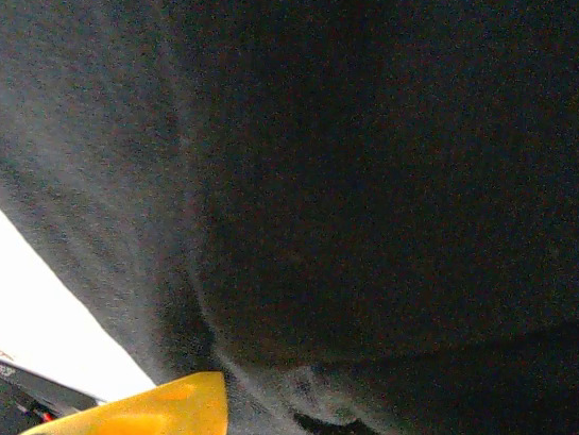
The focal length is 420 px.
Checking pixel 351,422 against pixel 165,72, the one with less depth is pixel 165,72.
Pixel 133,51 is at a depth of 71 millimetres.
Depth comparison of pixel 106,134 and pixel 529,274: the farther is pixel 106,134.
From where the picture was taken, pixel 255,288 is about 84 millimetres away.
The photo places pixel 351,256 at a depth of 72 millimetres.
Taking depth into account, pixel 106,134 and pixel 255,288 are 43 millimetres apart.
